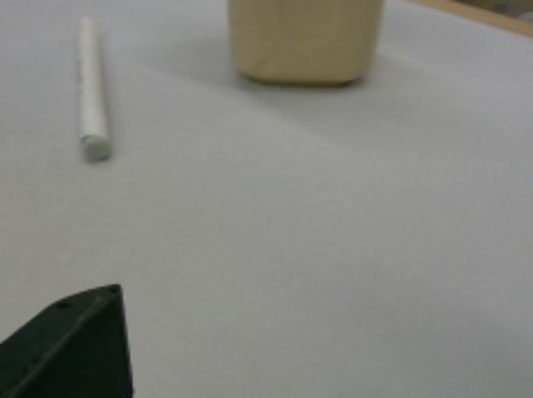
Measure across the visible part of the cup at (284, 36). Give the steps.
Real span: about 7.8 cm
Opposite edges: (230, 36), (377, 36)
Span in the image = 377 - 230 = 147 px
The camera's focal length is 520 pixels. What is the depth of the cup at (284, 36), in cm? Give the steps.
Distance from the camera = focal length * real span / span in the image = 520 * 7.8 / 147 = 27.6 cm
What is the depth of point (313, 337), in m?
0.17
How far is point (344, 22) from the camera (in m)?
0.27
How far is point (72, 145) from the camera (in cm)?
24.2
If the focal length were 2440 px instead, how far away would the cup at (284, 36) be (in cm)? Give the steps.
Distance from the camera = focal length * real span / span in the image = 2440 * 7.8 / 147 = 129.5 cm
